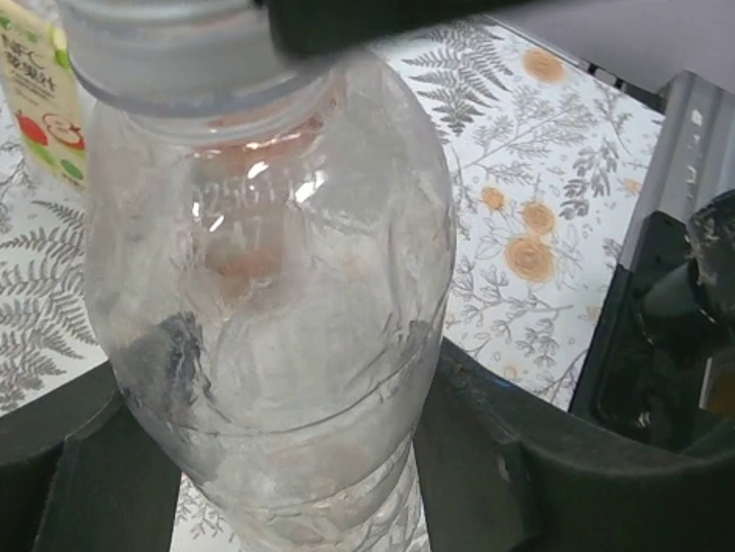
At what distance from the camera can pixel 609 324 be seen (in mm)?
471

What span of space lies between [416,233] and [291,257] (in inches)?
0.78

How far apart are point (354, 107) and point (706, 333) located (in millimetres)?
435

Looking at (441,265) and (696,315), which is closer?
(441,265)

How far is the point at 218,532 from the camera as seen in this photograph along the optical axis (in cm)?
33.7

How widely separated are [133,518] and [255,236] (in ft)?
0.185

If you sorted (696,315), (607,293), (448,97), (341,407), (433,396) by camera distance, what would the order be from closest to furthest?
(341,407), (433,396), (696,315), (607,293), (448,97)

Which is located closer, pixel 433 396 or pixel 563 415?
pixel 563 415

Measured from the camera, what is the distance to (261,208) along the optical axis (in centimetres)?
6.8

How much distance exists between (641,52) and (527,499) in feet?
2.184

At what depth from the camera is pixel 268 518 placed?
101 mm

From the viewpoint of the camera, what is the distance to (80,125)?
12.10 inches

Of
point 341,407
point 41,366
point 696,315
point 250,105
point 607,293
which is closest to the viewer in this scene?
point 250,105

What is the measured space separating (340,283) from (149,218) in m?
0.024

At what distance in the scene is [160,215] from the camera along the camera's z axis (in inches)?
2.72

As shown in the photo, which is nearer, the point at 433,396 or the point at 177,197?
the point at 177,197

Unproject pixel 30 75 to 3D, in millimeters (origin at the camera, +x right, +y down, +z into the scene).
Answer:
(-171, -102, 292)

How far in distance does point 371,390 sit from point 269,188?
0.032 m

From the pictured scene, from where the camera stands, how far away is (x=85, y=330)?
365 millimetres

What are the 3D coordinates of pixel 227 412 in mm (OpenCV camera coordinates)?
(-18, 17, 77)

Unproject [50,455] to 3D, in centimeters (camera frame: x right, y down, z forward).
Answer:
(-3.6, 2.0, 6.6)

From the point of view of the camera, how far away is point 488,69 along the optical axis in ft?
1.859

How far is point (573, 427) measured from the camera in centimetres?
8.6
